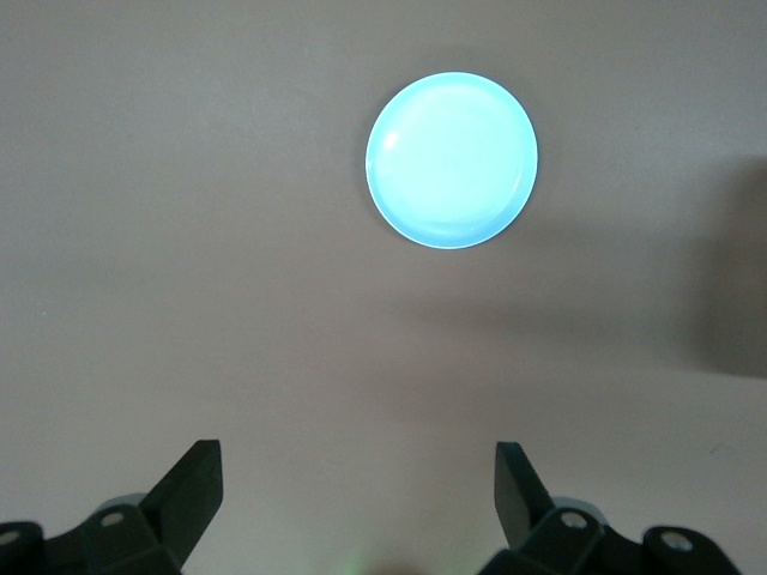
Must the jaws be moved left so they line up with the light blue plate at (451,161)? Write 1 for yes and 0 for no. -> 0
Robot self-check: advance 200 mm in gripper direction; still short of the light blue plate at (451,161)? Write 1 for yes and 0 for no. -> 1
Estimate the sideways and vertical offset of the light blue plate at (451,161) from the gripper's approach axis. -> right: 81 mm, up: 177 mm
